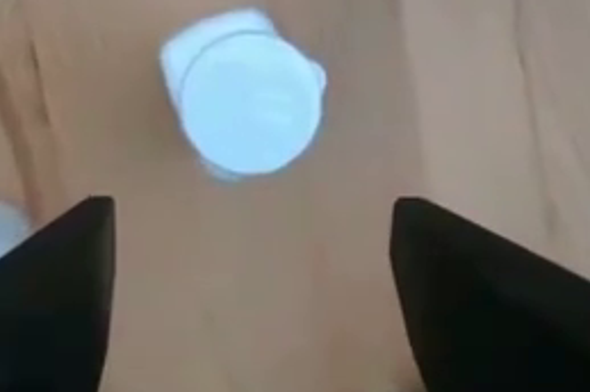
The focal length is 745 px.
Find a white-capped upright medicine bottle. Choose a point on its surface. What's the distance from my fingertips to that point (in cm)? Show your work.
Where the fingertips would meet: at (271, 226), depth ≈ 10.9 cm
White-capped upright medicine bottle: at (247, 101), depth ≈ 20.1 cm
Forward = object depth - fingertip depth = 20.1 - 10.9 = 9.2 cm
Right of the fingertips ≈ 0.2 cm
Down from the fingertips ≈ -1.8 cm
Distance = sqrt(forward^2 + right^2 + down^2) = sqrt(9.2^2 + 0.2^2 + (-1.8)^2) = 9.4 cm
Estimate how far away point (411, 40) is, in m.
0.288
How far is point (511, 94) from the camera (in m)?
0.293
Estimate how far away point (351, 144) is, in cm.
29.0
